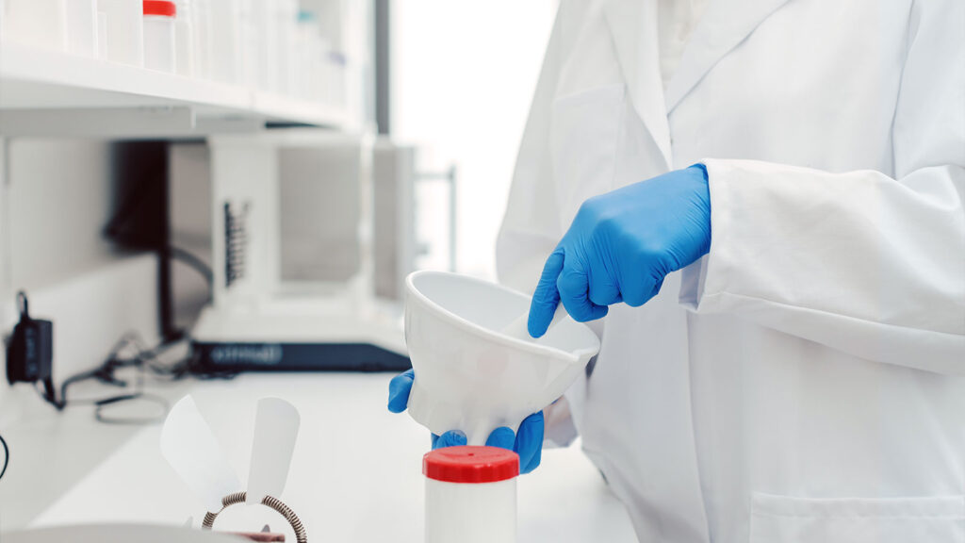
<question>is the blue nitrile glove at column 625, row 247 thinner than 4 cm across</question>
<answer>no</answer>
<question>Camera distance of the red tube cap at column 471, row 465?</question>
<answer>75.8 cm</answer>
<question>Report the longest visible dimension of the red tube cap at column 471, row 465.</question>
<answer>5.7 cm</answer>
